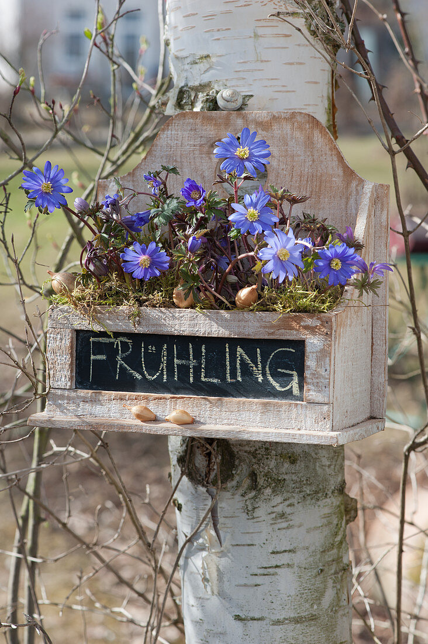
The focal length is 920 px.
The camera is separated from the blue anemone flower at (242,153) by 81.7 cm.
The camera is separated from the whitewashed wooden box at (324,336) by 77.8 cm.
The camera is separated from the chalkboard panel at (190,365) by 81.7 cm.
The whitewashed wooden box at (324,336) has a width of 31.3 cm.
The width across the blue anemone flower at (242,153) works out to 5.0 cm.
